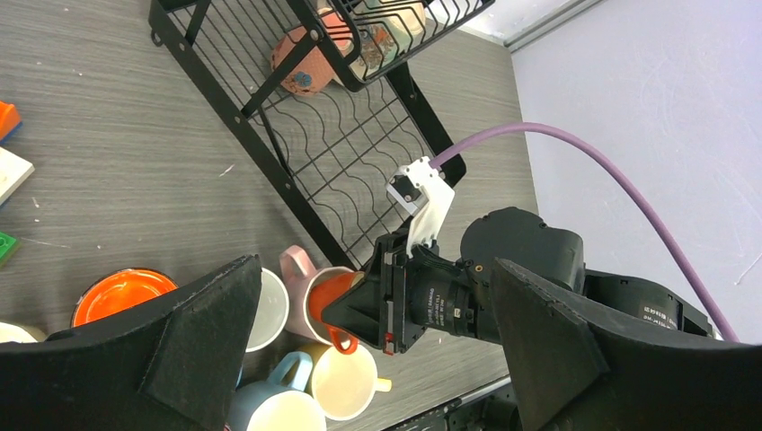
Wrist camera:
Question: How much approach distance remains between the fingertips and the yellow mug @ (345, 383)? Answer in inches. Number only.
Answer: 2.0

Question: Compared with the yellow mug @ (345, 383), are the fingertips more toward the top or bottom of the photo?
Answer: top

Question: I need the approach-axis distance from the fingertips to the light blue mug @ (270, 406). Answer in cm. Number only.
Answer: 1.5

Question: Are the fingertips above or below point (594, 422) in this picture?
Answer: above

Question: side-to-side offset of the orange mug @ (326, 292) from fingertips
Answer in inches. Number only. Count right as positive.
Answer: -2.1

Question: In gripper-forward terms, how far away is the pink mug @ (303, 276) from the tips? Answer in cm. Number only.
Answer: 14.2

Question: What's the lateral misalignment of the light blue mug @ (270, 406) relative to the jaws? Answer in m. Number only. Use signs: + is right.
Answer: -0.101

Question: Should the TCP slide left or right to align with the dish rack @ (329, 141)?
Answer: left

